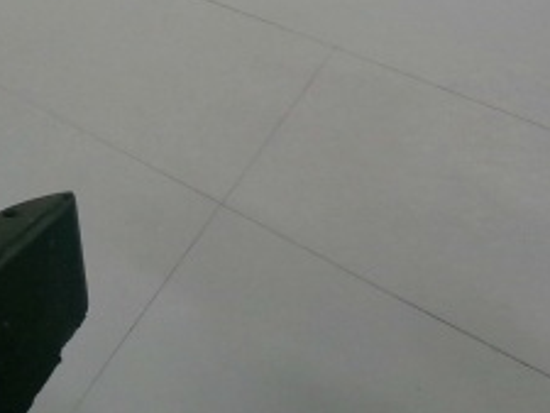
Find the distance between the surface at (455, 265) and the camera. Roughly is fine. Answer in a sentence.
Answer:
It's roughly 19 centimetres from the lens.
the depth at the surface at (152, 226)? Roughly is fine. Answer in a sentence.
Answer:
I'd estimate 21 centimetres.
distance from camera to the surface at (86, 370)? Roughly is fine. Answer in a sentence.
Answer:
Its depth is about 19 centimetres.
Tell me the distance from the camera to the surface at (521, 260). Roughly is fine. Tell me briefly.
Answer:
19 centimetres, roughly.
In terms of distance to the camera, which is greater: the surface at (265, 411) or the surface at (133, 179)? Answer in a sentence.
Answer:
The surface at (133, 179) is further away.
